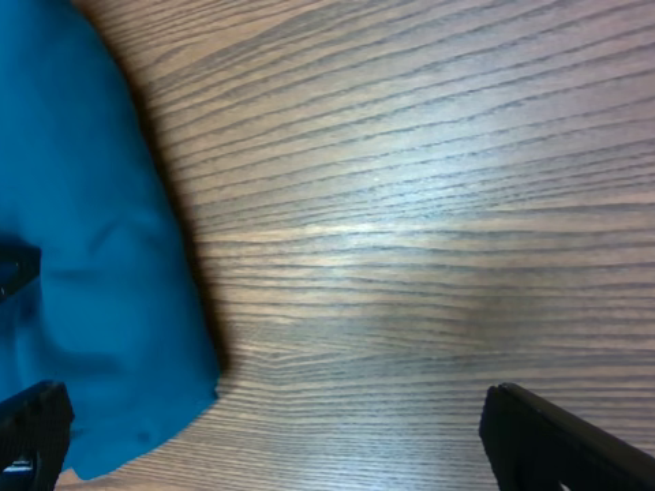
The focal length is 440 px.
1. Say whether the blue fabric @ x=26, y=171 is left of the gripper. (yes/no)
yes
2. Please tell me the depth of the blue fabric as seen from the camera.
Around 257 mm.
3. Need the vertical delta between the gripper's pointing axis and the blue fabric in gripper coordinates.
Nudge it 3 mm up.
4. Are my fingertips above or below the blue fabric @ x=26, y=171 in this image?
The fingertips appear below the blue fabric @ x=26, y=171 in the image.
